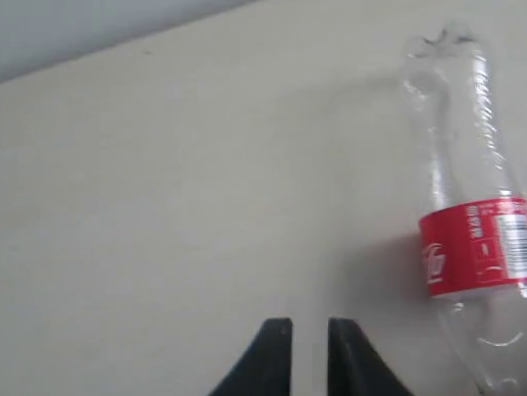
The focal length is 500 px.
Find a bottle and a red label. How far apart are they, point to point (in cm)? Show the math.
Bottle: pixel (485, 273), depth ≈ 25.7 cm
Red label: pixel (480, 244), depth ≈ 26.2 cm
Difference across the image ≈ 1.4 cm
Depth difference = 26.2 - 25.7 = 0.5 cm
Total distance = √(difference across the image² + depth difference²) = √(1.4² + 0.5²) = 1.5 cm
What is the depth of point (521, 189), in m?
0.336
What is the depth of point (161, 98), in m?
0.350
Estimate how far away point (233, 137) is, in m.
0.343
